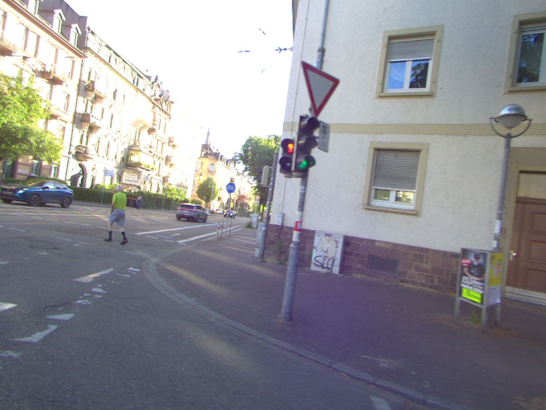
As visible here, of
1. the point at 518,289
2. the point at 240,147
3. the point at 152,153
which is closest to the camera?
the point at 518,289

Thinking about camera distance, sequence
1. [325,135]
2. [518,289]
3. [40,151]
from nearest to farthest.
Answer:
[325,135] < [518,289] < [40,151]

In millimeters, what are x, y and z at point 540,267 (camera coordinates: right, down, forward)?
(6361, 1422, 7771)

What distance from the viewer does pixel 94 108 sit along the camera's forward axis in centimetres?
4259

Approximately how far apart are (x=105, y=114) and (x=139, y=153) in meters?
8.00

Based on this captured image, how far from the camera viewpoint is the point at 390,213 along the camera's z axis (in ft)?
29.0

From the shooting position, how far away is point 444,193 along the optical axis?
27.3 ft

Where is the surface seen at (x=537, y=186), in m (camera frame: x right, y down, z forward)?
(6.40, -0.44, 7.96)

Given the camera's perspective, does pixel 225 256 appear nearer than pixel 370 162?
No

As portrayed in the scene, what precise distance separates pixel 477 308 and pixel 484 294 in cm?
49

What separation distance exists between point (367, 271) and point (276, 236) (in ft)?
9.24

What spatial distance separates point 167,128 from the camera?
6476cm

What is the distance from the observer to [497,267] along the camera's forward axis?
5.51 meters

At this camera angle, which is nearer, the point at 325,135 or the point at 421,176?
the point at 325,135

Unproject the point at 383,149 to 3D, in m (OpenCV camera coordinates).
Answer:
(2.99, -1.45, 9.07)

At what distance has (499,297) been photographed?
5634 millimetres

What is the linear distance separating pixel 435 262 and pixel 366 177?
2756 mm

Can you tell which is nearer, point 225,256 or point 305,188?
point 305,188

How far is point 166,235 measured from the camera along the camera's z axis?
1579cm

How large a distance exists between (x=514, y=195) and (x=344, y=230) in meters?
4.20

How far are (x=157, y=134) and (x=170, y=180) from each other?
374 inches

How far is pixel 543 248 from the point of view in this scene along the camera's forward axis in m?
7.77

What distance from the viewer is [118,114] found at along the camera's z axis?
4812 cm
